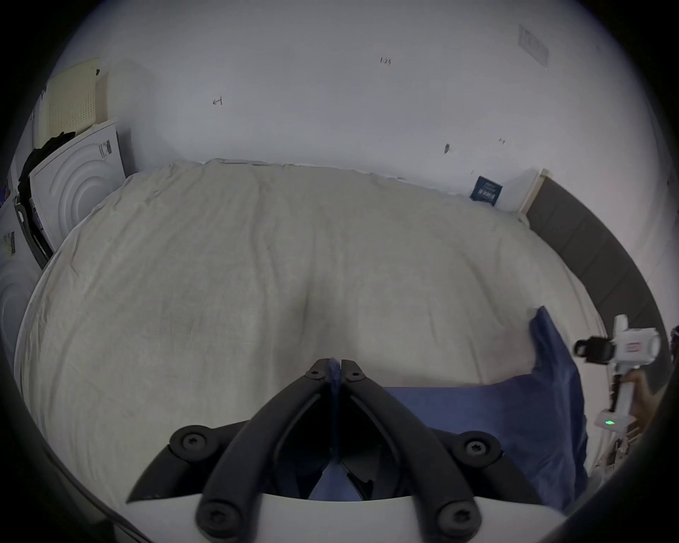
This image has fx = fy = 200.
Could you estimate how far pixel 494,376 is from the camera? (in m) 0.214 m
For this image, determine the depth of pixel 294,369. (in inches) 7.7 in
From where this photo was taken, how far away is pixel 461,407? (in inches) 7.0 in
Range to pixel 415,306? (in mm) 281 mm
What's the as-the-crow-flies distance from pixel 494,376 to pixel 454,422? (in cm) 11.1 cm
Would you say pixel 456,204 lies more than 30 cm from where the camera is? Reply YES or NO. YES
